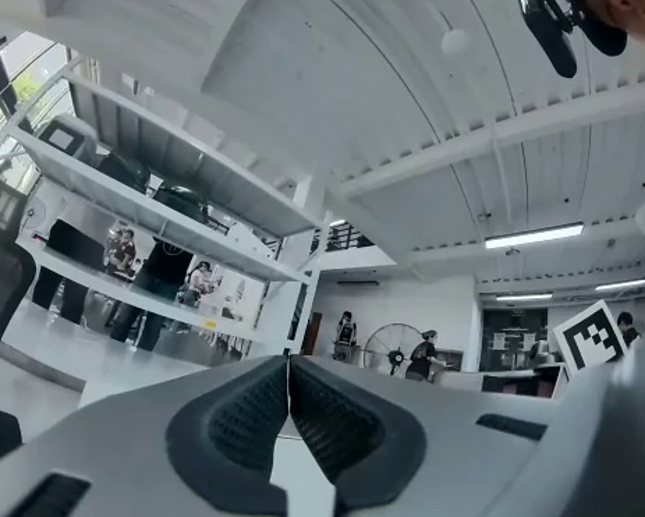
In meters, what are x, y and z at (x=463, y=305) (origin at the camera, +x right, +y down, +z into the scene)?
(3.270, 1.081, 4.494)

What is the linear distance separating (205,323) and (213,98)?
2.08m

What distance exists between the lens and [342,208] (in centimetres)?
295.5

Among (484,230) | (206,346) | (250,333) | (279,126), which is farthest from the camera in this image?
(206,346)

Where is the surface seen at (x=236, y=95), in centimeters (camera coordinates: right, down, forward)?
(-82.6, -167.2, 170.9)

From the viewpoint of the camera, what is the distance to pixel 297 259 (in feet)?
6.66

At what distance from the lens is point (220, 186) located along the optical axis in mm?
1378

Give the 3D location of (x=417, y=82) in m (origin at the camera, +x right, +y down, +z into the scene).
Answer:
(0.827, -1.430, 1.404)

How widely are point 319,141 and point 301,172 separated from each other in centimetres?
40.7

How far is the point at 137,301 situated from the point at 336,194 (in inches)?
96.33

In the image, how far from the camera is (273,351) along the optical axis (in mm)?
1735

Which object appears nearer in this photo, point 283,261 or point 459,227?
point 283,261

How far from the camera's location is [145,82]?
118.8 centimetres

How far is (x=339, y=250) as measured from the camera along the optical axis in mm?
5987

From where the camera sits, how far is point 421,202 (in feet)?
9.38

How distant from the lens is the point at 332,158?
242.0 cm

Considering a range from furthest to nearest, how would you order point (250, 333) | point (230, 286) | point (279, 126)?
point (230, 286)
point (279, 126)
point (250, 333)

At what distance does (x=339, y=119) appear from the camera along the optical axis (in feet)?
6.25

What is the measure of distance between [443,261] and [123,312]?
206.72 inches

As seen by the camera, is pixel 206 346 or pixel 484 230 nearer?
pixel 484 230

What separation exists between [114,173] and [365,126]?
214.5cm

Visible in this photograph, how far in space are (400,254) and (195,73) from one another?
406.8cm
